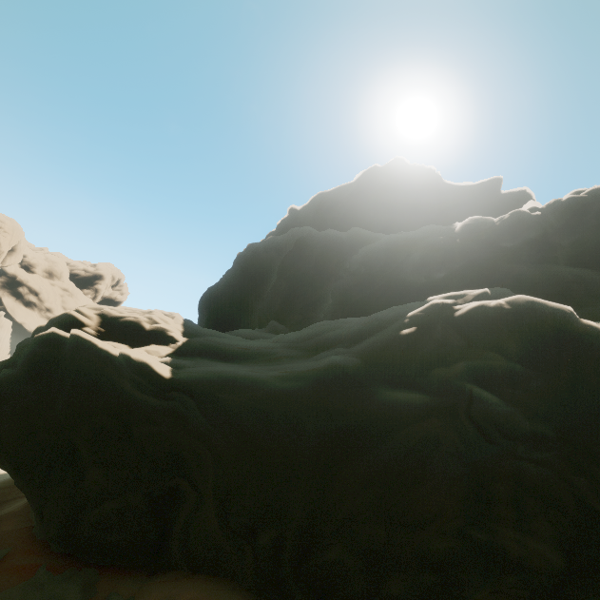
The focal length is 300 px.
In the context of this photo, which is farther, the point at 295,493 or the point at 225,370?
the point at 225,370

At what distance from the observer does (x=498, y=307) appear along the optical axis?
33.3ft

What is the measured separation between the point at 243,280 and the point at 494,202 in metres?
42.7

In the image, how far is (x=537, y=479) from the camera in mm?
8064

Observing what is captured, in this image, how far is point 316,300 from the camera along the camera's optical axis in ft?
95.0

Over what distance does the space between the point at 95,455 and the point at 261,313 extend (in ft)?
65.4

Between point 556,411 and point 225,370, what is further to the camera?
point 225,370

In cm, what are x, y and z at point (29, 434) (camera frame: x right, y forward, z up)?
(-986, 1113, -487)

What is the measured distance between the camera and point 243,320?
32.2 metres

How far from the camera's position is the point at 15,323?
76.8 metres

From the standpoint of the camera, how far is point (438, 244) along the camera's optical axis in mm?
19651

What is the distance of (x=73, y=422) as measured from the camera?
10759 millimetres

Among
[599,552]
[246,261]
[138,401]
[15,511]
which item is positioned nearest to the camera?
[599,552]

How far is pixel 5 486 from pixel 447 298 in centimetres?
2605

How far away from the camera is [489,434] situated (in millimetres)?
7842

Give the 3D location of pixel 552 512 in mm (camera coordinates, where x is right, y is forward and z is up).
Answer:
(6854, 8219, -5741)

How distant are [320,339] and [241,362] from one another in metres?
3.68

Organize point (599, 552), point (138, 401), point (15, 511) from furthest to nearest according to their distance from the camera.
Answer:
point (15, 511), point (138, 401), point (599, 552)

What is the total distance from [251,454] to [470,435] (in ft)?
20.0

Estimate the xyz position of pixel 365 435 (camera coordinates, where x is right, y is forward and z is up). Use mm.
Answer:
(1799, 8326, -3693)

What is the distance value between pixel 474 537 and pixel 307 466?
180 inches

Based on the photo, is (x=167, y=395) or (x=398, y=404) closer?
(x=398, y=404)

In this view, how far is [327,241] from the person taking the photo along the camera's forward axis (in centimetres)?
3052
